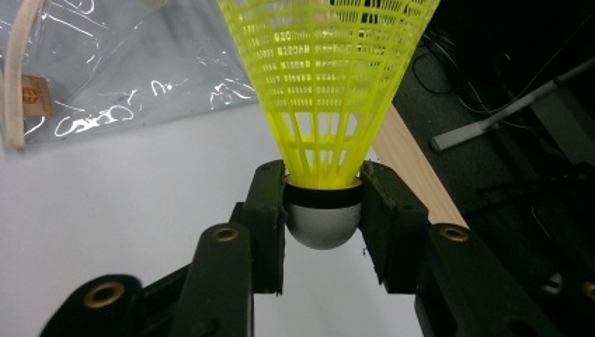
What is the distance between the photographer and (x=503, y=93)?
1.698 meters

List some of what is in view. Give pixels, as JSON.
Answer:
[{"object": "yellow shuttlecock", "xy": [327, 84]}]

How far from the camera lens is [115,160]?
270 millimetres

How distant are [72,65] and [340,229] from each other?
318mm

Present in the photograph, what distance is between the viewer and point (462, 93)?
162.9 cm

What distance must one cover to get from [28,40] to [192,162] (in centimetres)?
15.4

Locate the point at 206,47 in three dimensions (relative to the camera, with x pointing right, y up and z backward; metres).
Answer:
(-0.104, 0.140, -0.352)

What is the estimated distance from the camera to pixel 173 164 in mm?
286

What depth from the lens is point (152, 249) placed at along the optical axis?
253mm

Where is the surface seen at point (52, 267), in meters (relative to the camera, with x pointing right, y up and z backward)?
(-0.182, -0.074, -0.225)

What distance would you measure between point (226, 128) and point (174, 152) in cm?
5.9

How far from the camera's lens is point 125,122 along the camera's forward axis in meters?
0.285

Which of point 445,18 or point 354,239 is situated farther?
point 445,18

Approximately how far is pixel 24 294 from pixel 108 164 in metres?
0.109

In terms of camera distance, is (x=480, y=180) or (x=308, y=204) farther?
(x=480, y=180)

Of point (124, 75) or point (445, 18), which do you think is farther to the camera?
point (445, 18)

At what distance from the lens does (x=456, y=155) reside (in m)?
1.428

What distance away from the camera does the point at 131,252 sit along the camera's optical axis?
246 mm
